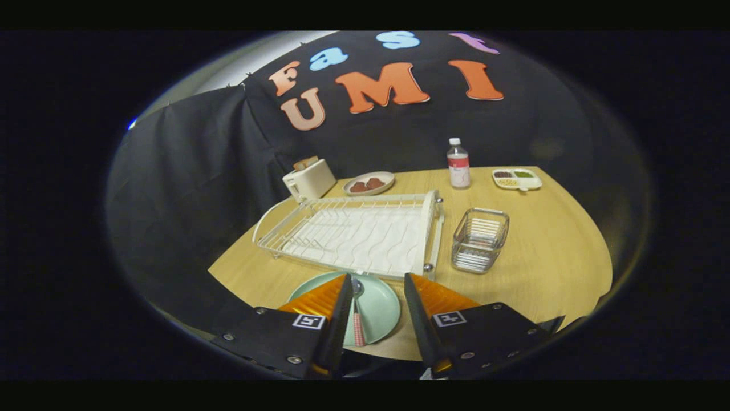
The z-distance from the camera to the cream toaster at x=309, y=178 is 69 centimetres.
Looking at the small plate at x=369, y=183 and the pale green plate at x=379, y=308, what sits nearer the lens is the pale green plate.
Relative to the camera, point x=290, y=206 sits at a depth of 79 centimetres.
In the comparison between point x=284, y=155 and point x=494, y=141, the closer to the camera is point x=494, y=141.
